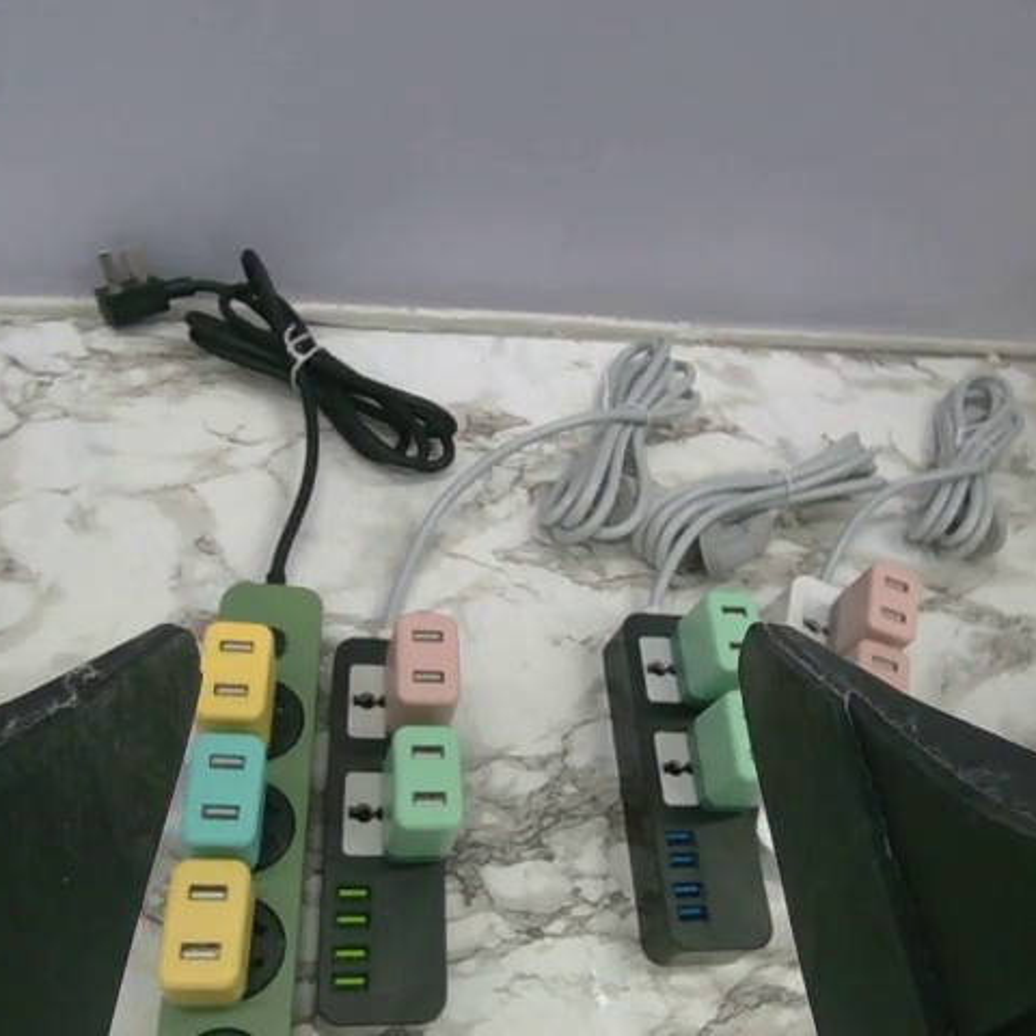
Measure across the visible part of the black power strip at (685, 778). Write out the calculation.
Physical size ≈ 16.0 cm
Edges: (663, 615), (710, 963)
Size in the image = √((710 − 663)² + (963 − 615)²) = 351 px
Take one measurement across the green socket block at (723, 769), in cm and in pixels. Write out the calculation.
Physical size ≈ 4.5 cm
Edges: (711, 706), (732, 810)
Size in the image = √((732 − 711)² + (810 − 706)²) = 106 px
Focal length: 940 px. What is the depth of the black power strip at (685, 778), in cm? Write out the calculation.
Depth = focal length × physical size / size in the image = 940 × 16.0 / 351 = 42.8 cm
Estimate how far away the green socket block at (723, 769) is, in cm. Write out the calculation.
Depth = focal length × physical size / size in the image = 940 × 4.5 / 106 = 39.9 cm
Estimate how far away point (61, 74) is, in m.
0.435
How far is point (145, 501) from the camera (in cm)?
47.1
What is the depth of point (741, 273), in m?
0.628
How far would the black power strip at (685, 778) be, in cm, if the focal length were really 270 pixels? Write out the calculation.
Depth = focal length × physical size / size in the image = 270 × 16.0 / 351 = 12.3 cm
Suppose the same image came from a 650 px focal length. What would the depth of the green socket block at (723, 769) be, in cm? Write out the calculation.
Depth = focal length × physical size / size in the image = 650 × 4.5 / 106 = 27.6 cm
